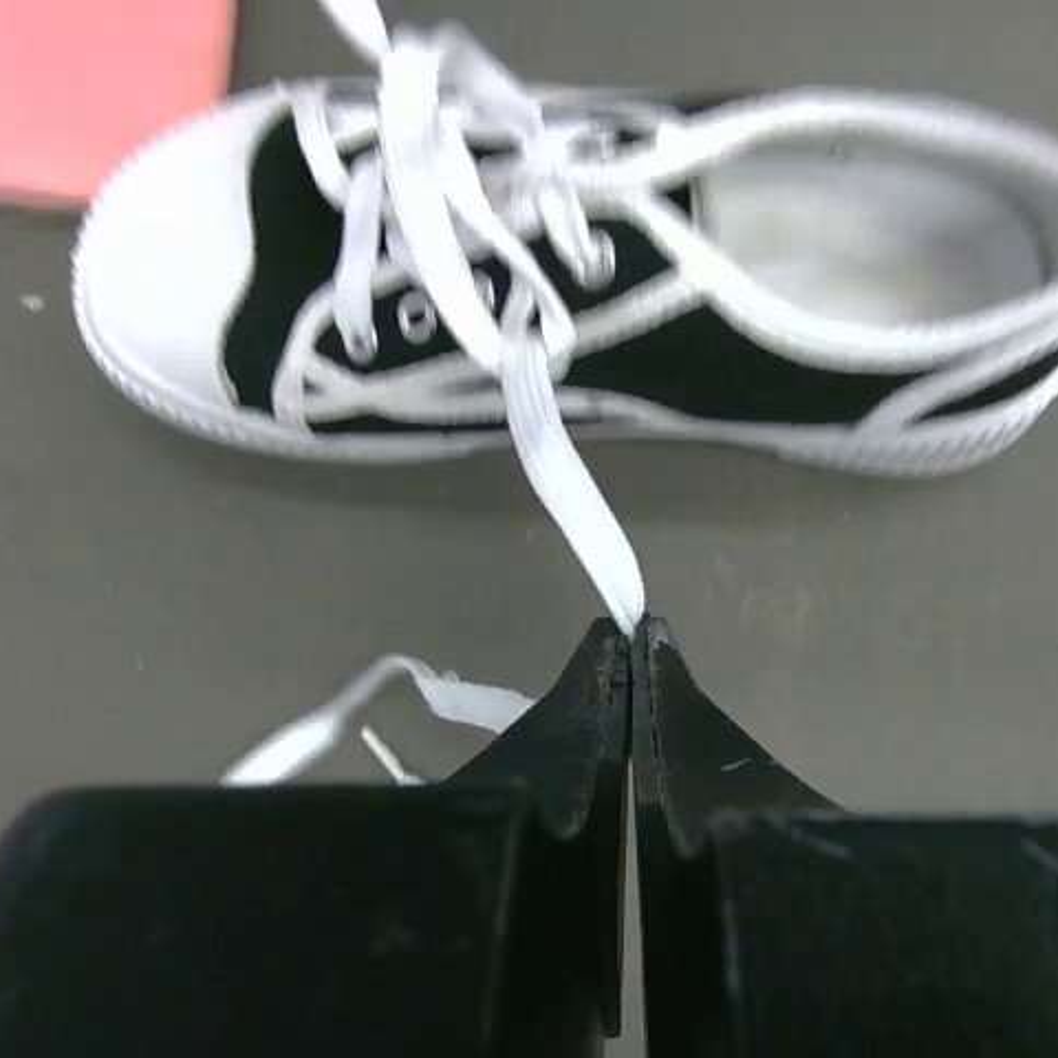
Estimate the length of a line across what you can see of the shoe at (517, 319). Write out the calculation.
True size ≈ 23.1 cm
Opposite edges: (77, 242), (1041, 411)
Size in the image = √((1041 - 77)² + (411 - 242)²) = 979 px
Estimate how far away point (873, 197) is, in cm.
20.3
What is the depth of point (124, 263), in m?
0.204
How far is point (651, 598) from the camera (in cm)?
23.9
